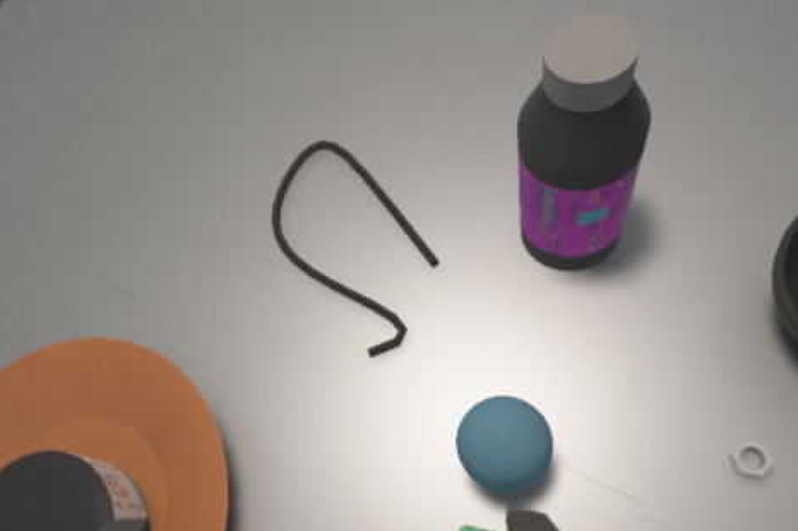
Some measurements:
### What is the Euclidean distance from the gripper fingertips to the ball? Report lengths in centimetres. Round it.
12 centimetres

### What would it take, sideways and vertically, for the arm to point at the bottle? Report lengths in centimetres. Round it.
right by 8 centimetres, then up by 5 centimetres

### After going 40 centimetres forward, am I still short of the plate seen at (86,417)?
nope

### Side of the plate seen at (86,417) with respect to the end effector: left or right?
left

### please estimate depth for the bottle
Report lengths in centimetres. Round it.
21 centimetres

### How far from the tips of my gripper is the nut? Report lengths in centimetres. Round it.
20 centimetres

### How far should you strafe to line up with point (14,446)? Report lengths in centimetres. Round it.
left by 18 centimetres

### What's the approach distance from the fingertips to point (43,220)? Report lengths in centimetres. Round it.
29 centimetres

